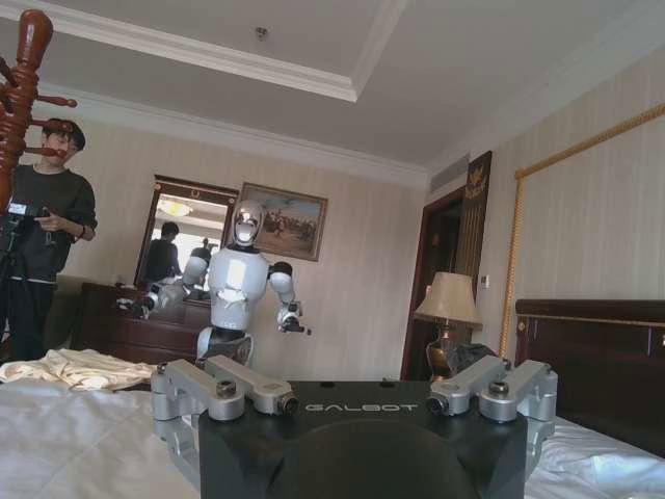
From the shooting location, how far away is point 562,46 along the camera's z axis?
2.122m

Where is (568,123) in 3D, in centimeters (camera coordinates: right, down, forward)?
(129.0, -69.5, 216.2)

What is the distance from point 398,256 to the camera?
3979mm

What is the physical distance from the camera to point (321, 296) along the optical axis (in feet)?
12.525

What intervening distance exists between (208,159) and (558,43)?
286.3cm

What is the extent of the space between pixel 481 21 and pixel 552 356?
1685mm

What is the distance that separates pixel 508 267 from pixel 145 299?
2.000 metres

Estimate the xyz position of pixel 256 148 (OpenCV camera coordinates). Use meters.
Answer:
(-0.680, -0.992, 3.860)

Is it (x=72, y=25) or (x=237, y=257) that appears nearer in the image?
(x=237, y=257)

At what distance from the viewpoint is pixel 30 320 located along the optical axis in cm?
205.6

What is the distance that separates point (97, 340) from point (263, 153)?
2.124m

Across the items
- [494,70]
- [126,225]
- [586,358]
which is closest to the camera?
[586,358]

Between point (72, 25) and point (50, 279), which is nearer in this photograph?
point (50, 279)

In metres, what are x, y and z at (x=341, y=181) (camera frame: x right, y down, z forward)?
(0.130, -0.693, 3.965)

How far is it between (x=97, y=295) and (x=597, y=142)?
334.3 centimetres

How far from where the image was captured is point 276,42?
8.713 ft

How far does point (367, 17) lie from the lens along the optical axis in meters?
2.297

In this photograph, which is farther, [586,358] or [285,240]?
[285,240]

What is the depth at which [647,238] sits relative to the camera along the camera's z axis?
62.26 inches

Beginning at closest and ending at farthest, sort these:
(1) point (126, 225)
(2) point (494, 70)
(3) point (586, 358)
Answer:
(3) point (586, 358) < (2) point (494, 70) < (1) point (126, 225)

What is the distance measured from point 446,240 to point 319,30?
2240 mm

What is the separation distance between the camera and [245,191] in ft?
12.445

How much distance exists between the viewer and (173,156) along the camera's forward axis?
12.226 ft
